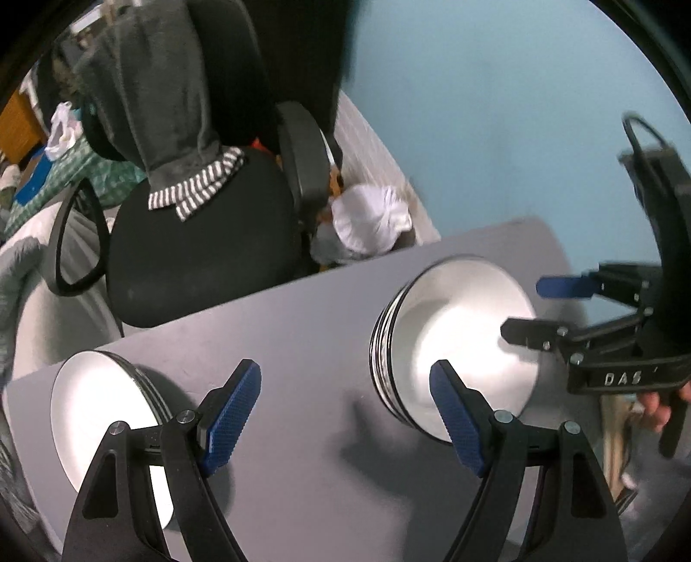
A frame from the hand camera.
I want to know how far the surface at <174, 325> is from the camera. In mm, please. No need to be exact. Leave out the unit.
207
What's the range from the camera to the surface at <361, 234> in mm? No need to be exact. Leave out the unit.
675
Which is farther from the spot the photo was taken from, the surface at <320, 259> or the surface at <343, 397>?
surface at <320, 259>
